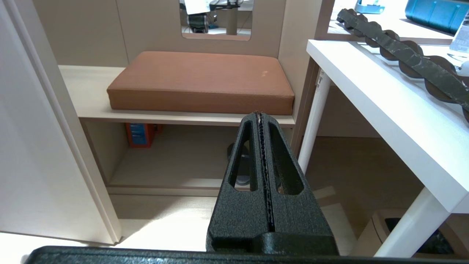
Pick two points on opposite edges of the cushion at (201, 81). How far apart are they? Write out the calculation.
Physical span ≈ 69.3 cm
Edge pixels: (114, 79), (289, 85)
Apparent span = sqrt((289 - 114)^2 + (85 - 79)^2) = 175 px
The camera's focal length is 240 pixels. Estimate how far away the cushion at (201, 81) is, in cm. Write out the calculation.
Distance = focal length * physical span / apparent span = 240 * 69.3 / 175 = 95.0 cm
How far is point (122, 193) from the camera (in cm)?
109.9
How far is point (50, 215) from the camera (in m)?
0.86
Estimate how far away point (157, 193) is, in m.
1.11
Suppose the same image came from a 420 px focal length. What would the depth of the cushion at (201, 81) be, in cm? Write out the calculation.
Distance = focal length * physical span / apparent span = 420 * 69.3 / 175 = 166.3 cm
